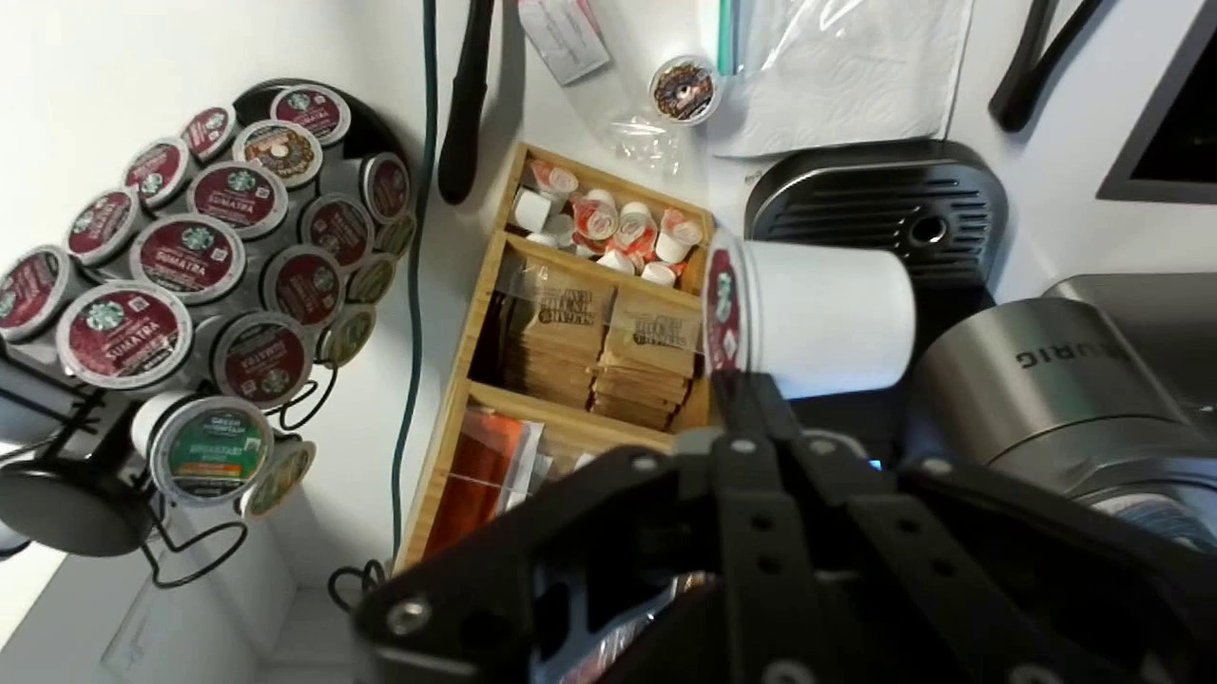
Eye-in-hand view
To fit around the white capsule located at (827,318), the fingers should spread 5 cm.
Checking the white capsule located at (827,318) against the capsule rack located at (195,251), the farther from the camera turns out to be the capsule rack.
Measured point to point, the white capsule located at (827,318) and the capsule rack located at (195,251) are 33 cm apart.
